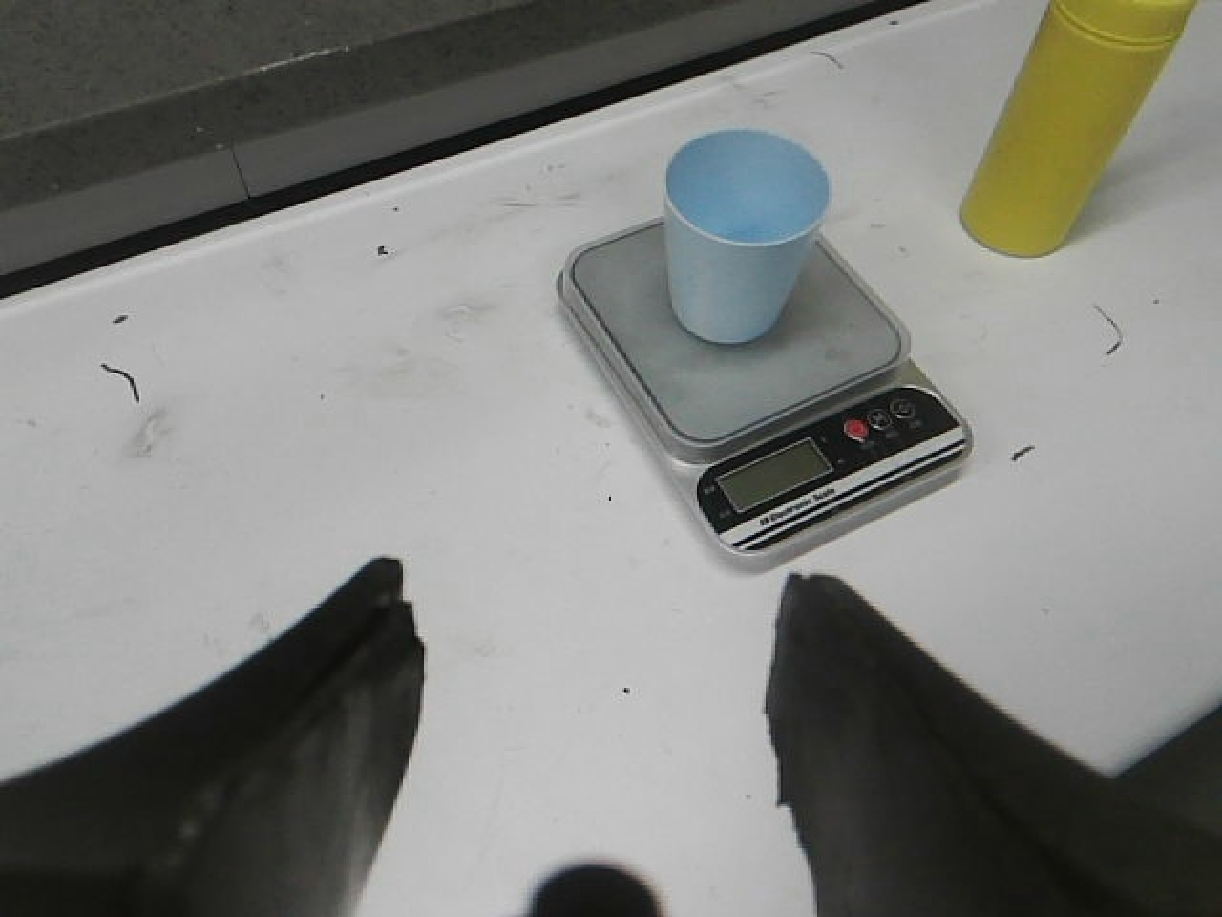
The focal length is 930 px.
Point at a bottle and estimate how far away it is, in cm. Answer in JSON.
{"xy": [1096, 56], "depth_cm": 45.1}
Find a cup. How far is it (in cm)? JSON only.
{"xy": [749, 195], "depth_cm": 46.0}
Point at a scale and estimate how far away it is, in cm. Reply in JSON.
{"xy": [795, 434], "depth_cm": 45.8}
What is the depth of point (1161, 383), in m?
0.51
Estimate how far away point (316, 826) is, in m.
0.09
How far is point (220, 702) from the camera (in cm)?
8.1
